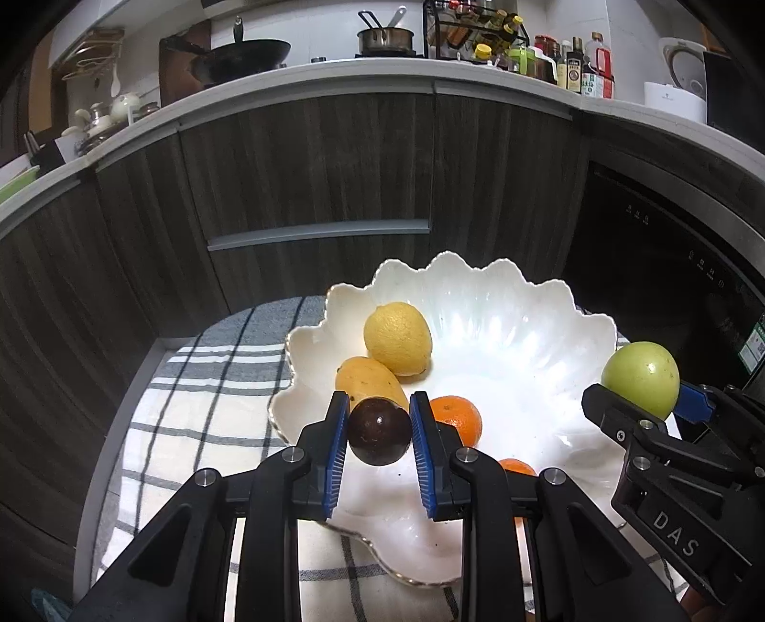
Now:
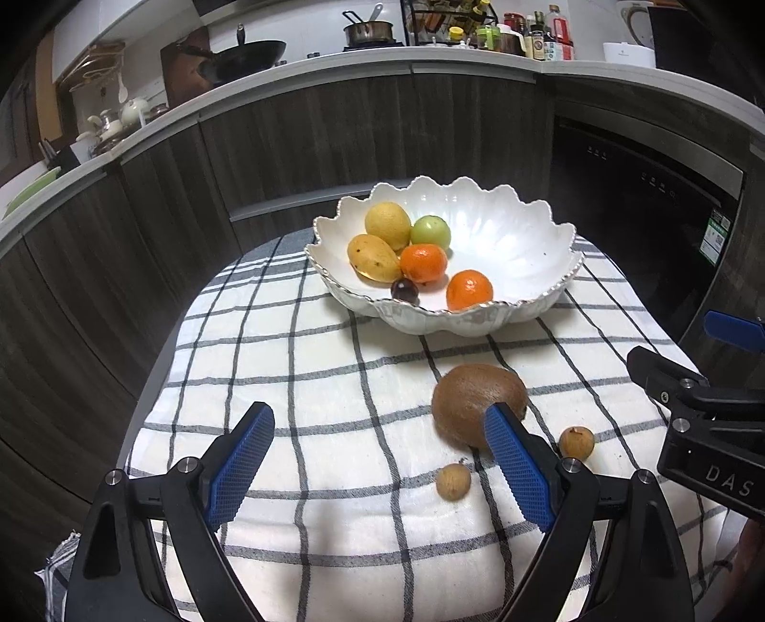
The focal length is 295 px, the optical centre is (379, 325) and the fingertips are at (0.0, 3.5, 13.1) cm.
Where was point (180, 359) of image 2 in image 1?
[127, 491]
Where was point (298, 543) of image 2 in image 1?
out of view
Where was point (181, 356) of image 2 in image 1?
[129, 488]
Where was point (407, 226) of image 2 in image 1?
[426, 350]
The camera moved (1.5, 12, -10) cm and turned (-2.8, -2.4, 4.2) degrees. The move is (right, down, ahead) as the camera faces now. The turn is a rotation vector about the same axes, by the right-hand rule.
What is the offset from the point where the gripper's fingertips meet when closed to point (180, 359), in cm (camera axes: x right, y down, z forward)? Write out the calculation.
In image 1: (127, 491)
Lens distortion: too large to triangulate
Depth ≈ 27.4 cm
Right of the camera ≈ -22.4 cm
Down from the camera ≈ 3.8 cm
From the fingertips = (right, down, depth) − fingertips = (-22.4, 3.8, 27.4) − (0.0, 3.5, 13.1) = (-22.4, 0.3, 14.3) cm
If I closed now, would that point be between the fingertips? no
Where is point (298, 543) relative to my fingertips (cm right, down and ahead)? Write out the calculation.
In image 1: out of view, so can't triangulate
Depth ≈ 14.2 cm
Right of the camera ≈ -5.1 cm
Down from the camera ≈ 13.7 cm
From the fingertips = (right, down, depth) − fingertips = (-5.1, 13.7, 14.2) − (0.0, 3.5, 13.1) = (-5.1, 10.2, 1.1) cm
If I closed now, would that point be between the fingertips? no
